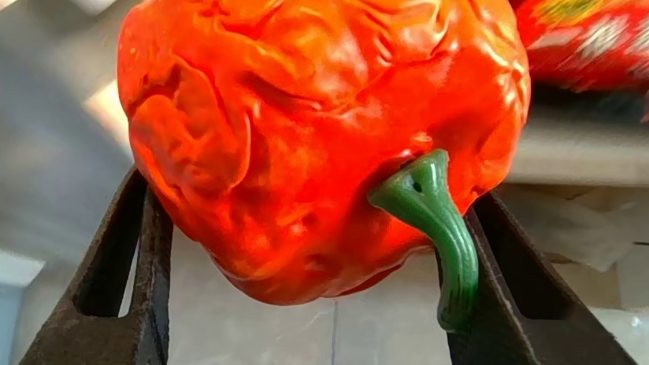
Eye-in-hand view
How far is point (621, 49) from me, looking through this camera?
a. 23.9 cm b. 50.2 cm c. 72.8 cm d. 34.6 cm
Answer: a
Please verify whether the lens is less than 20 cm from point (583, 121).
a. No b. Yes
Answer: a
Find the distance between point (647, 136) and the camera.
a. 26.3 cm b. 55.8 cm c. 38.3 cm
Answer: a
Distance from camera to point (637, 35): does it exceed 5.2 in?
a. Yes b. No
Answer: a
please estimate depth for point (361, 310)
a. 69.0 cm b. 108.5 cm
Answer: b
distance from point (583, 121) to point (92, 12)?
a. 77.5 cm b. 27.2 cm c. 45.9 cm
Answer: b
